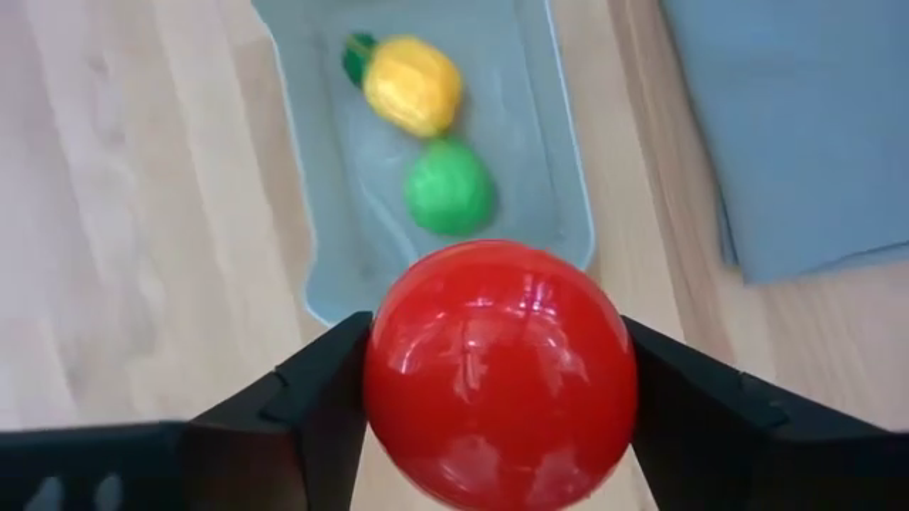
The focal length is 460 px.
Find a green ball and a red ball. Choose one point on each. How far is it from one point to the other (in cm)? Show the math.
Green ball: at (448, 188), depth ≈ 23.7 cm
Red ball: at (496, 372), depth ≈ 7.3 cm
Offset across the image ≈ 5.6 cm
Depth offset = 23.7 - 7.3 = 16.4 cm
Straight-line distance = √(offset across the image² + depth offset²) = √(5.6² + 16.4²) = 17.3 cm
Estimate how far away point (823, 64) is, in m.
0.240
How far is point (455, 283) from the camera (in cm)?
8.0
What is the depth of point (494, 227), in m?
0.279
